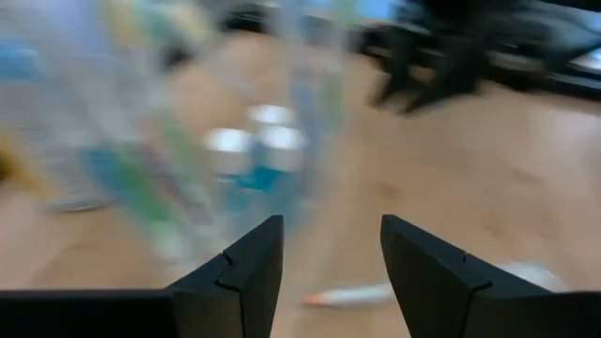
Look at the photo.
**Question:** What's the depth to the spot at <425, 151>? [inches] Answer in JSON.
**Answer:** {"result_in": 13.3}

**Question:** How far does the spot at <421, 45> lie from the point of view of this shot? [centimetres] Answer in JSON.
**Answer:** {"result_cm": 30.6}

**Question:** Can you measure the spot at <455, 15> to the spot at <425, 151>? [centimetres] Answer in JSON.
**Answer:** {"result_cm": 13.6}

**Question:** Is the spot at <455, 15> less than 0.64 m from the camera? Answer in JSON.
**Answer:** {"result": true}

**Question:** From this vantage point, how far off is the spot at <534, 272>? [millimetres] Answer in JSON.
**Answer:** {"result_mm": 235}

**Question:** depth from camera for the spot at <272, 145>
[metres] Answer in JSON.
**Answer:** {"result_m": 0.190}

